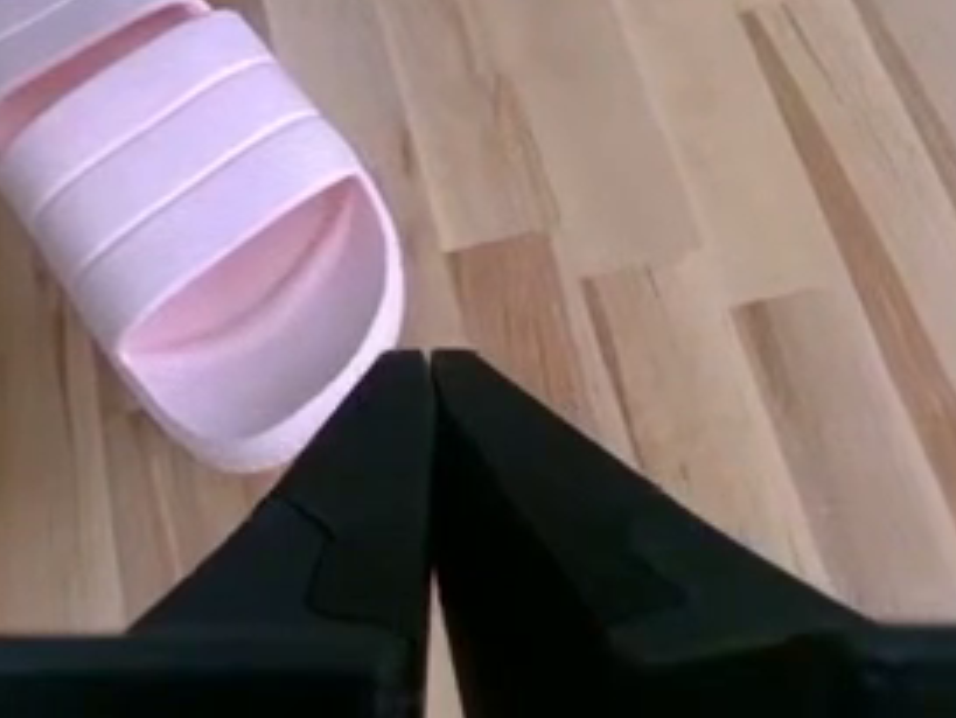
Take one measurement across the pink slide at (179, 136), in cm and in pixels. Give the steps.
Actual span ≈ 9.2 cm
Edges: (32, 235), (279, 70)
Span in pixels = √((279 − 32)² + (235 − 70)²) = 297 px
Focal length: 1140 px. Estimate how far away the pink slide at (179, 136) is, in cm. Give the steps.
Distance = focal length × actual span / span in pixels = 1140 × 9.2 / 297 = 35.3 cm
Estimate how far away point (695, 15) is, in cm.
45.4
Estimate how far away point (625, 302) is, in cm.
40.7
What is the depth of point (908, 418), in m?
0.38
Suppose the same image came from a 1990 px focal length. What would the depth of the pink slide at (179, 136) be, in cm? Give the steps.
Distance = focal length × actual span / span in pixels = 1990 × 9.2 / 297 = 61.6 cm
